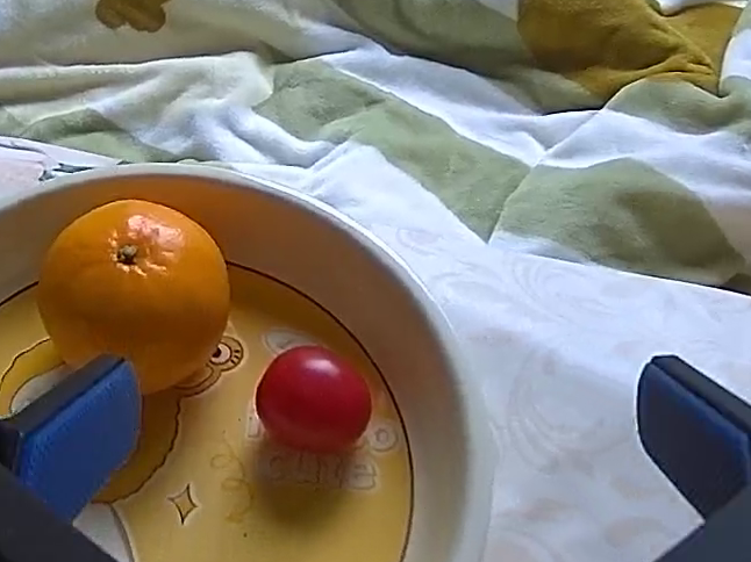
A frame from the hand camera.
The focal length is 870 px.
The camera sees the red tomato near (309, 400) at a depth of 23 centimetres.
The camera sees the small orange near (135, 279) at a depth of 23 centimetres.
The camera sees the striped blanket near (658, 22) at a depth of 61 centimetres.
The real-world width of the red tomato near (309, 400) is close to 3 centimetres.
